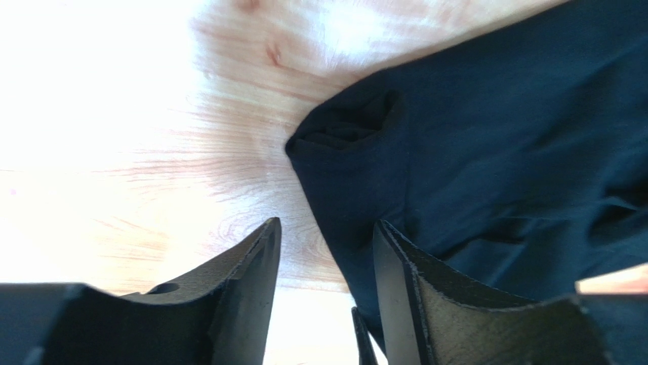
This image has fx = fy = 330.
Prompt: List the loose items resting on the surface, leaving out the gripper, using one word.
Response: fabric

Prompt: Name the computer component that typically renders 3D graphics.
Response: the graphics card (GPU)

Prompt: Estimate how far from the lens the spot at <358, 218> is. Give it in inches. Round it.
Response: 7 inches.

Prompt: What distance is the spot at <394, 27> from the camera at? Give it in inches. Round it.
Response: 5 inches.

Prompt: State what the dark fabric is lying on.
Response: a light wooden surface

Prompt: The black t-shirt at <494, 152> — depth? Give it in inches. Round it.
Response: 7 inches.

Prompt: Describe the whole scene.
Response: A dark, folded piece of fabric lies on a light wood-grain surface, which is brightly lit on the left. Two black gripper fingers reach in from the bottom of the view, close to the edge of the fabric.

